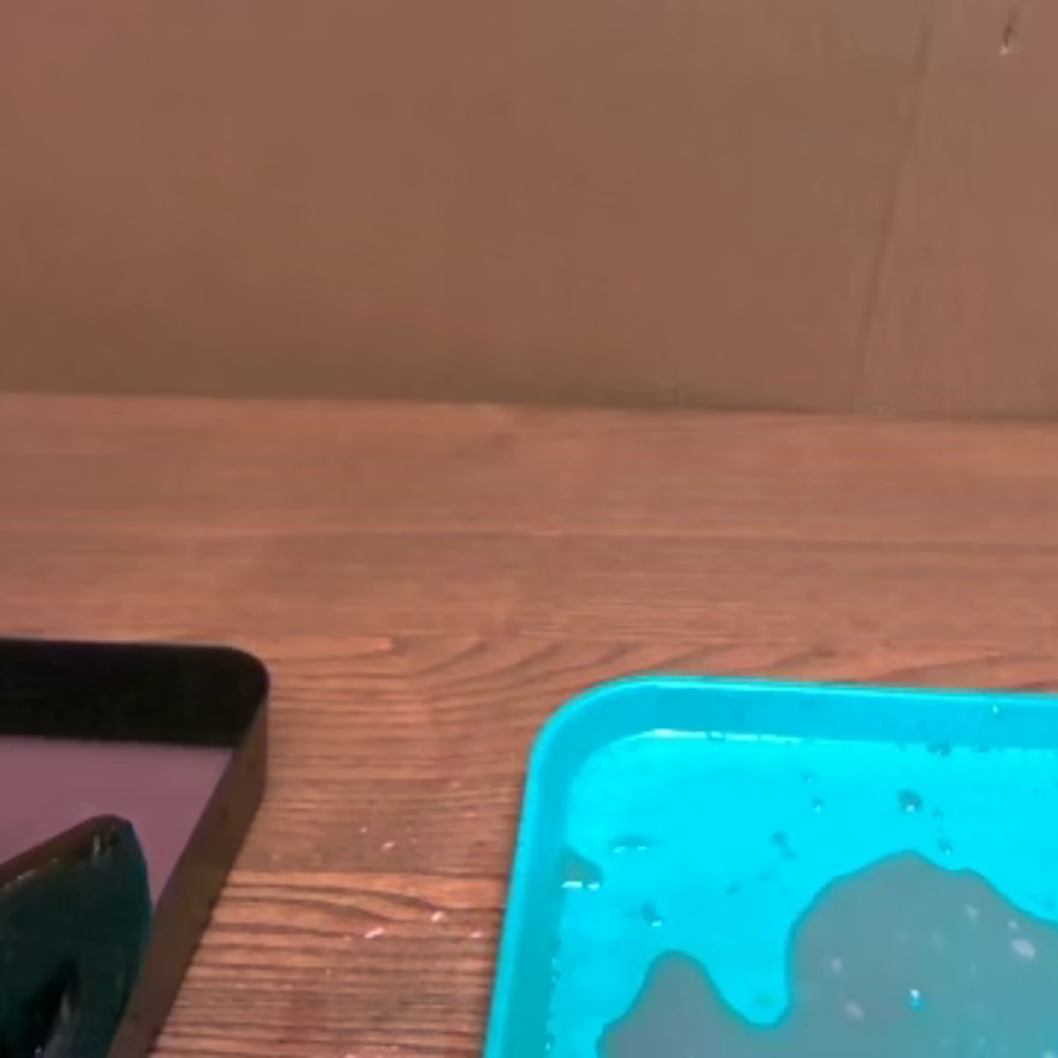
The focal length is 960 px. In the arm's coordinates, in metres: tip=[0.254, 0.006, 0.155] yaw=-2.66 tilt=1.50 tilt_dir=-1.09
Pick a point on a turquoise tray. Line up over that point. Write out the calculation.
Turquoise tray: at (721, 792)
Going straight down, the gripper lands: below the image
Error right in the image ≈ 0.045 m
Error up in the image ≈ 0.172 m
Image right, in the arm's axes = (cos(yaw), sin(yaw)) = (cos(-2.66), sin(-2.66)) = (-0.886, -0.463)
Image up, in the arm's axes = (-sin(yaw), cos(yaw)) = (0.463, -0.886)
Move = error right * image right + error up * image up = 0.045 * (-0.886, -0.463) + 0.172 * (0.463, -0.886) = (0.040, -0.173) m
New position = tip + move = (0.254, 0.006) + (0.040, -0.173) = (0.294, -0.167) m
Distance to move = sqrt(0.040^2 + (-0.173)^2) = 0.178 m
Already lined up (within 0.02 m)? 0.178 >= 0.02, so no
